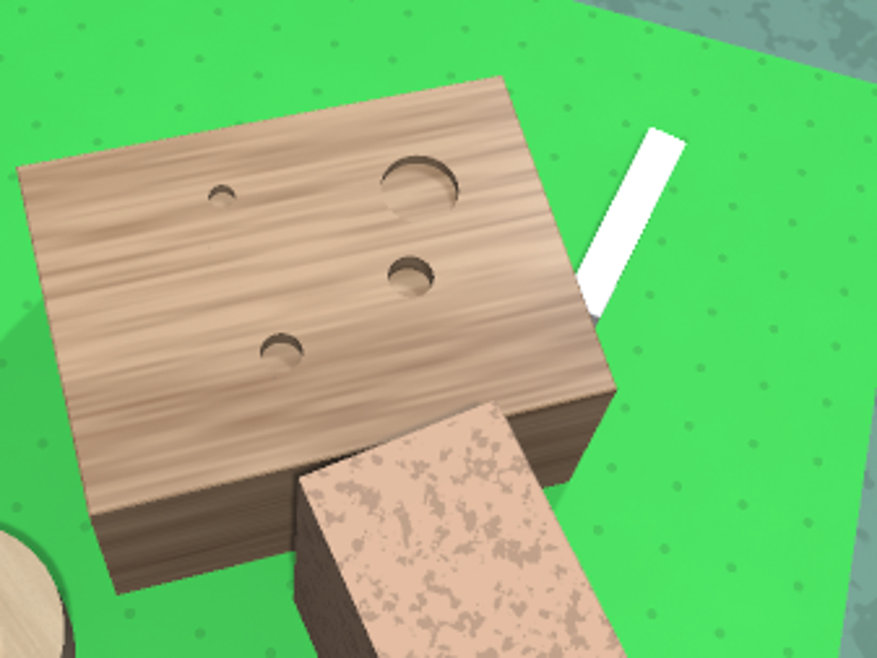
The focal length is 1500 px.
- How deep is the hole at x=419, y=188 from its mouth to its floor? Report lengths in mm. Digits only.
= 4
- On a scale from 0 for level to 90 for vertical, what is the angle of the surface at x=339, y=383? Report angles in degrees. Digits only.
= 0
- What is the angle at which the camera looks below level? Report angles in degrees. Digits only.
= 64
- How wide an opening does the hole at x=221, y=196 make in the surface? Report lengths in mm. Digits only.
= 6
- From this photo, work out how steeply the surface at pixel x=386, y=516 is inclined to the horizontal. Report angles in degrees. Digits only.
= 0
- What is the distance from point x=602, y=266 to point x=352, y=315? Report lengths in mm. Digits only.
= 97
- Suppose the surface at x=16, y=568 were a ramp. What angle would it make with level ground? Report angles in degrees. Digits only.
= 0
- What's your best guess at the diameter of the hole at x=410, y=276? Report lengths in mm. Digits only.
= 11
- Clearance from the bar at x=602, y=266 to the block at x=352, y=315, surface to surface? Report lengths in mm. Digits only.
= 12
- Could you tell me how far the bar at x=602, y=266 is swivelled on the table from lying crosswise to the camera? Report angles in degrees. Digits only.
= 64
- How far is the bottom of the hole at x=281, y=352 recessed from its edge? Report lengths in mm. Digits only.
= 5
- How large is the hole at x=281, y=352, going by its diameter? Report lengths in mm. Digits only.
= 9
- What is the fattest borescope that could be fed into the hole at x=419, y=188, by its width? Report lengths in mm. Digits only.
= 18
